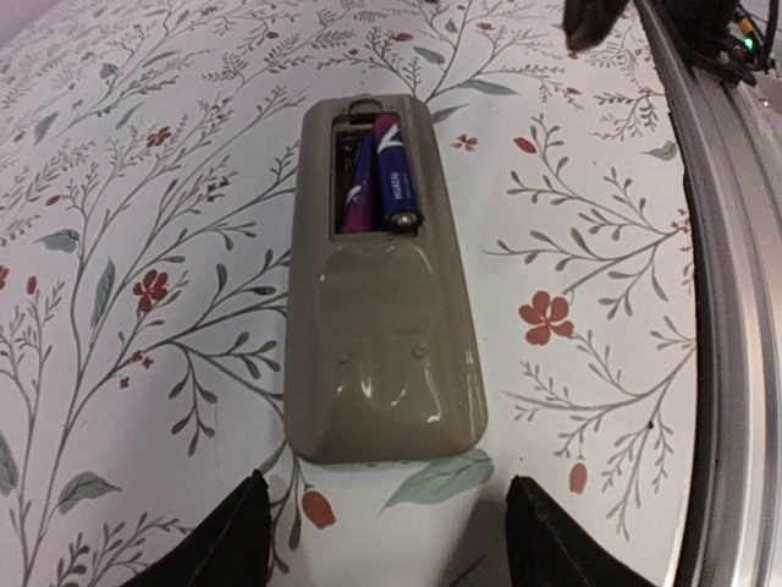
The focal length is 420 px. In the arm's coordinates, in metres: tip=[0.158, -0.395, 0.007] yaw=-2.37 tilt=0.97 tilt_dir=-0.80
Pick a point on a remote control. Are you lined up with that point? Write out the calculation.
Remote control: pixel (379, 318)
Going straight down, the gripper lands at: (389, 499)
Gap right in the image ≈ -0.002 m
Gap up in the image ≈ 0.040 m
Image right, in the arm's axes = (cos(yaw), sin(yaw)) = (cos(-2.37), sin(-2.37)) = (-0.717, -0.697)
Image up, in the arm's axes = (-sin(yaw), cos(yaw)) = (0.697, -0.717)
Move = gap right · image right + gap up · image up = -0.002 · (-0.717, -0.697) + 0.040 · (0.697, -0.717) = (0.029, -0.027) m
Target = tip + move = (0.158, -0.395) + (0.029, -0.027) = (0.187, -0.422) m
Distance to move = √(0.029² + (-0.027)²) = 0.040 m
Lined up (within 0.02 m)? 0.040 ≥ 0.02, so no
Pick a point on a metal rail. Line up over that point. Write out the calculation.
Metal rail: pixel (733, 306)
Going straight down, the gripper lands at: (389, 499)
Gap right in the image ≈ 0.134 m
Gap up in the image ≈ 0.053 m
Image right, in the arm's axes = (cos(yaw), sin(yaw)) = (cos(-2.37), sin(-2.37)) = (-0.717, -0.697)
Image up, in the arm's axes = (-sin(yaw), cos(yaw)) = (0.697, -0.717)
Move = gap right · image right + gap up · image up = 0.134 · (-0.717, -0.697) + 0.053 · (0.697, -0.717) = (-0.059, -0.131) m
Target = tip + move = (0.158, -0.395) + (-0.059, -0.131) = (0.099, -0.526) m
Distance to move = √((-0.059)² + (-0.131)²) = 0.144 m
Lined up to begin with (within 0.02 m)? 0.144 ≥ 0.02, so no
